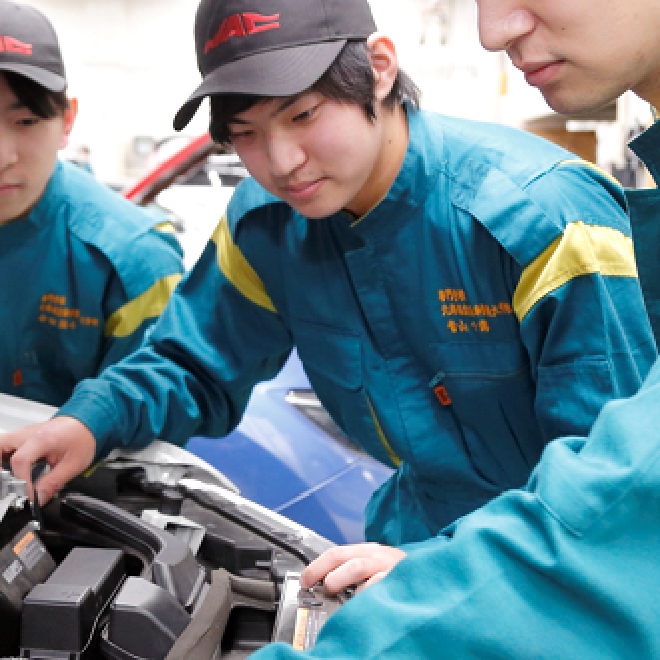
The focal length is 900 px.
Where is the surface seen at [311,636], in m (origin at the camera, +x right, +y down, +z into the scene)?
(-0.02, 0.30, 0.93)

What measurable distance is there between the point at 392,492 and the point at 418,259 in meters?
0.48

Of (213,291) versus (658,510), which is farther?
(213,291)

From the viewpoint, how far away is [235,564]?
132 centimetres

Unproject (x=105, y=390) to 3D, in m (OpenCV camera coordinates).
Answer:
(-0.39, 0.10, 1.54)

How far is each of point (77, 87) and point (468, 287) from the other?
10946 mm

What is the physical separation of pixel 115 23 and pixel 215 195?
8.13 metres

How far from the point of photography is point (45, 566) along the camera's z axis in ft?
3.80

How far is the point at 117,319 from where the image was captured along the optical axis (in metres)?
1.97

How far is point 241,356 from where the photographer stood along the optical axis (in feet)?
5.61

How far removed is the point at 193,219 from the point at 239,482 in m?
1.93

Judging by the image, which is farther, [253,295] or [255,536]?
[253,295]

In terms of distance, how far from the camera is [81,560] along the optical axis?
1132 millimetres

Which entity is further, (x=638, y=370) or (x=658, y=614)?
(x=638, y=370)

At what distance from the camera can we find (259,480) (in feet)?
6.99

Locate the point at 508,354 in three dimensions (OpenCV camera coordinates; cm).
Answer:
(27, 3, 143)

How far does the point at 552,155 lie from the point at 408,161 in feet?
0.74

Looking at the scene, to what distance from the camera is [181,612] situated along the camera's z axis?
1.07 meters

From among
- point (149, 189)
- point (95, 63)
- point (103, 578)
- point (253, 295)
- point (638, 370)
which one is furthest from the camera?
point (95, 63)

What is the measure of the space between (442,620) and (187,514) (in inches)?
35.7

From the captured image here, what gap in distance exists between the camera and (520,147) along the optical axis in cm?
147

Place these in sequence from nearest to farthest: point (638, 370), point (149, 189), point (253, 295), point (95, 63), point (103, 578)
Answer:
point (103, 578), point (638, 370), point (253, 295), point (149, 189), point (95, 63)

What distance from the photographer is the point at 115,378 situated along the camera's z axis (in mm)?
1572
